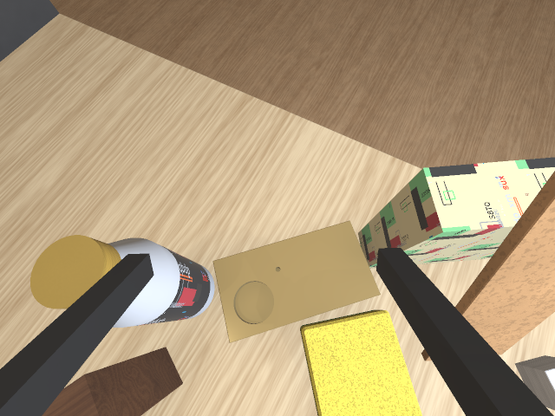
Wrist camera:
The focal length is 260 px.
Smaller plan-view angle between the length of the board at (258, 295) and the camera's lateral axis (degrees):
16 deg
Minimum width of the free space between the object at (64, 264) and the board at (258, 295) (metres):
0.006 m
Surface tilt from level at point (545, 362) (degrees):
90 deg
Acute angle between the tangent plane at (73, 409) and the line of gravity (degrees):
90 deg
